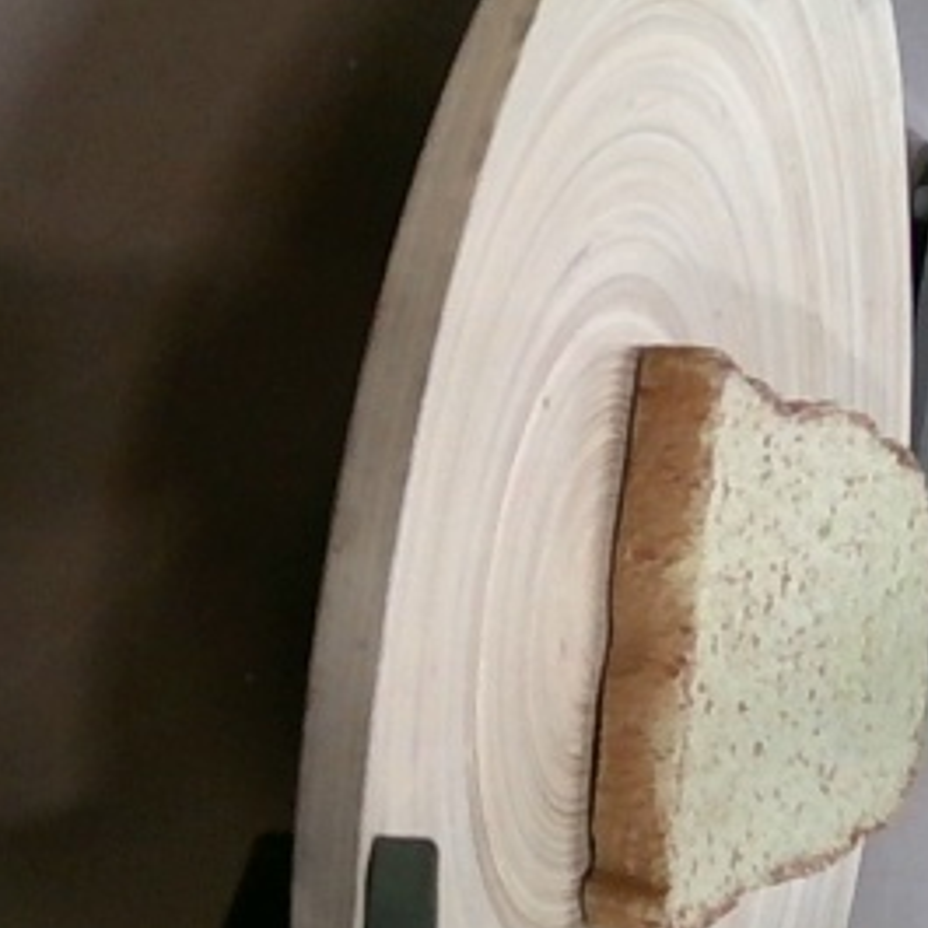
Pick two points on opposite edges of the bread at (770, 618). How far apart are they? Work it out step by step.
Actual size: about 10.2 cm
Edge pixels: (740, 901), (793, 403)
Size in pixels = sqrt((793 - 740)^2 + (901 - 403)^2) = 501 px
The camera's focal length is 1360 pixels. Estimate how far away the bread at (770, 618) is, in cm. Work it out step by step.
Distance = focal length * actual size / size in pixels = 1360 * 10.2 / 501 = 27.7 cm
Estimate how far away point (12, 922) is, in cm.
16.3
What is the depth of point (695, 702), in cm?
25.2
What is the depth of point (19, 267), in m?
0.151
